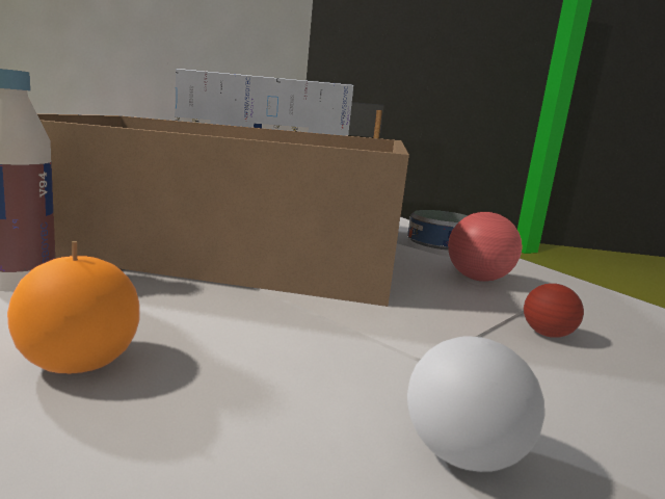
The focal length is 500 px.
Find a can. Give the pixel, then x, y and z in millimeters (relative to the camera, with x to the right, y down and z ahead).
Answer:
(432, 228), at (120, -26, 621)

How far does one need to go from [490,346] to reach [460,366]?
18mm

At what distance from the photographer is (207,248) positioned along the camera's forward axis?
413 mm

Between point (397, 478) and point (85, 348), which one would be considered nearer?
point (397, 478)

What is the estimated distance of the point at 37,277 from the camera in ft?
0.792

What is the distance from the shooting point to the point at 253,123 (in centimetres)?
77.5

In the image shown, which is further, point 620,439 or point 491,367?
point 620,439

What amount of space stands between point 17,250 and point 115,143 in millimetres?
112

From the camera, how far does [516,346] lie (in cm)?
36.5

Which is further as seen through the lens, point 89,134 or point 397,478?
point 89,134

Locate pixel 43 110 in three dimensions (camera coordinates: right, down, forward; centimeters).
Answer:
(-51.5, -24.7, 85.8)

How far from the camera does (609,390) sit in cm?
31.7

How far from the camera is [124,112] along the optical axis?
3.038 feet

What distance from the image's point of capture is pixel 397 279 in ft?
1.581

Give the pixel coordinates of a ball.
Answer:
[484, 246]

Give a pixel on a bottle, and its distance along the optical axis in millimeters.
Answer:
(10, 182), 340 millimeters

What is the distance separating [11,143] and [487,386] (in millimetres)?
337

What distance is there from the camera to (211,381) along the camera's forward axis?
272 millimetres

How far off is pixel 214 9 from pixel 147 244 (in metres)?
0.714

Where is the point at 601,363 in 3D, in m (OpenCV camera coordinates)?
(0.179, 0.076, 0.354)
